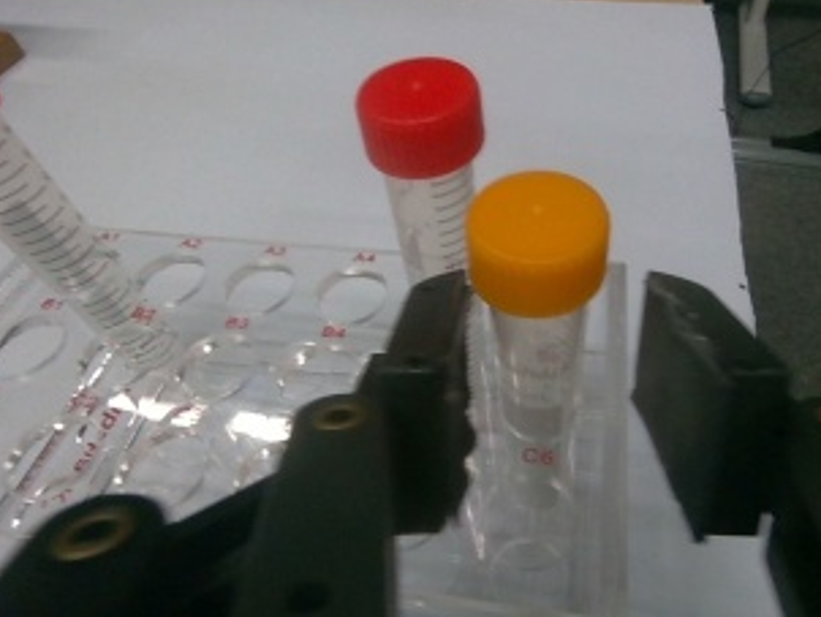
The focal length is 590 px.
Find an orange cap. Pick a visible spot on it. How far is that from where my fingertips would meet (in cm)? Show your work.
Where the fingertips would meet: pixel (543, 324), depth: about 11.2 cm
Orange cap: pixel (539, 216), depth: about 8.3 cm
Forward = object depth - fingertip depth = 8.3 - 11.2 = -2.9 cm
Right of the fingertips: about -0.3 cm
Down from the fingertips: about -1.7 cm
Distance = sqrt(forward^2 + right^2 + down^2) = sqrt((-2.9)^2 + (-0.3)^2 + (-1.7)^2) = 3.4 cm
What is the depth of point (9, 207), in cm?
12.4
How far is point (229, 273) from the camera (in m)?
0.148
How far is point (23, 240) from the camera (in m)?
0.130
